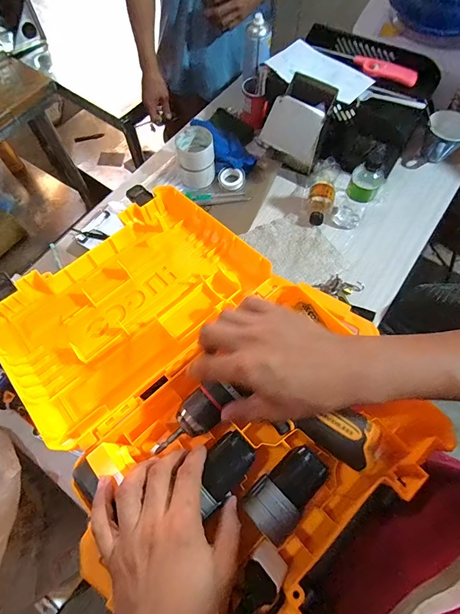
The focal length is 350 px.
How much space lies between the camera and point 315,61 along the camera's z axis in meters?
0.804

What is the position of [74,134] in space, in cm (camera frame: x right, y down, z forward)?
(-92.2, -102.6, 206.1)

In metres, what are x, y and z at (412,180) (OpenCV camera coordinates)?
(0.438, -0.303, 0.833)

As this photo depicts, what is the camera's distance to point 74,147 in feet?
6.893

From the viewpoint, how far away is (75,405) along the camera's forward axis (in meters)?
0.397

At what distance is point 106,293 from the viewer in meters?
0.470

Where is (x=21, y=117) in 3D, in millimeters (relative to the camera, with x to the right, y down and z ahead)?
(-699, -635, 1163)

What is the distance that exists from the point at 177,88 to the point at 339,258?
2.624 feet

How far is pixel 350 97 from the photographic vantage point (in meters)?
0.781

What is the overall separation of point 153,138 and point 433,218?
155.9 cm

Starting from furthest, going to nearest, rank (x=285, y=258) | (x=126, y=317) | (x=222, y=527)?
(x=285, y=258)
(x=126, y=317)
(x=222, y=527)

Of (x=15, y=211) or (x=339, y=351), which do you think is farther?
(x=15, y=211)

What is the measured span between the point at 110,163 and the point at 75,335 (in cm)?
171.4

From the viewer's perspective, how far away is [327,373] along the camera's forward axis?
27.3 centimetres

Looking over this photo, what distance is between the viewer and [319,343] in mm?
284

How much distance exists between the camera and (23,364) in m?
0.421

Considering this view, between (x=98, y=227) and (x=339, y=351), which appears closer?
(x=339, y=351)

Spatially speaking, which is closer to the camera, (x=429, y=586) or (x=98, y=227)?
(x=429, y=586)

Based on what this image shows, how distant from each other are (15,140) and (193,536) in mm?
2179

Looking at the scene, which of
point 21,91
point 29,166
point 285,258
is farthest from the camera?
point 29,166

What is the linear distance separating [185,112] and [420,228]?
83.0 cm

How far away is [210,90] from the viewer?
1083mm

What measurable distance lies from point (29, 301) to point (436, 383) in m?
0.477
